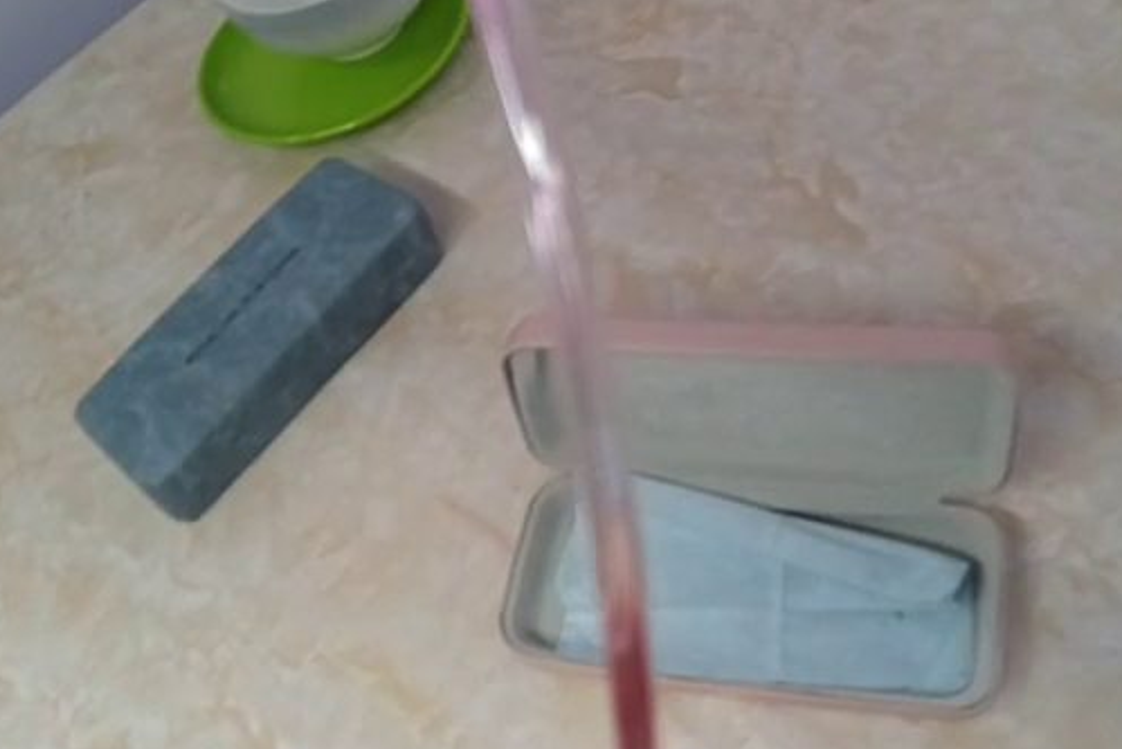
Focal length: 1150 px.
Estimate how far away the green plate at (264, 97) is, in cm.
60.9
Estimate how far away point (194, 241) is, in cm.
53.7
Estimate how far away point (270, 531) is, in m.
0.428
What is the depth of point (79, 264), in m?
0.544
